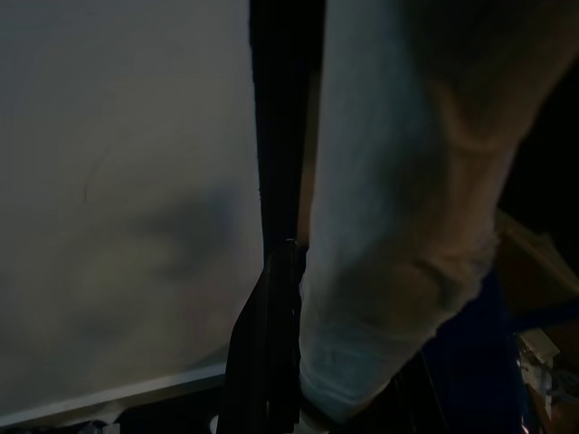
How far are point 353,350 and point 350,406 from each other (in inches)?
0.47

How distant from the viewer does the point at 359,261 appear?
6.1cm

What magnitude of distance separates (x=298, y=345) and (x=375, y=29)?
0.055 metres

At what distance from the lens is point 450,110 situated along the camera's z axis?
50 mm

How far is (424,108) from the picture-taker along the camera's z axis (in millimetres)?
51

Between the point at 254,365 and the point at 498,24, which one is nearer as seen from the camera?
the point at 498,24

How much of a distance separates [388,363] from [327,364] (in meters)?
0.010

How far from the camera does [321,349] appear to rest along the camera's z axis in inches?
2.47

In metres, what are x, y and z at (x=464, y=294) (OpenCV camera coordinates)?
(0.028, 0.013, 0.061)

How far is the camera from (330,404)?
65 mm

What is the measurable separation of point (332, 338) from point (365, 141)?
33 millimetres

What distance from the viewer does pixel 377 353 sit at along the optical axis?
61mm

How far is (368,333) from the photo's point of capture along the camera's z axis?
61 mm

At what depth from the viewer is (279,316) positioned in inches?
2.89

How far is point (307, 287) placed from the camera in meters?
0.067

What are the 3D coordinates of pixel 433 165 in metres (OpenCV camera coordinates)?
(0.020, -0.007, 0.053)

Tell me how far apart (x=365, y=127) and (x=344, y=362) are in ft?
0.127

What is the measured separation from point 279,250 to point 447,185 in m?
0.047

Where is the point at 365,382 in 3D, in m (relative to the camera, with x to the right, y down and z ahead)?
(0.013, 0.029, 0.063)
